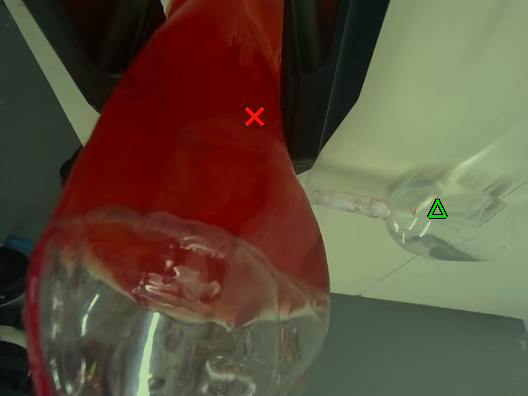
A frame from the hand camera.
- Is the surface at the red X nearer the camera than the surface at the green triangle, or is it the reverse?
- The surface at the red X
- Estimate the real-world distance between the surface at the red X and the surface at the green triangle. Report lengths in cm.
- 24.7 centimetres
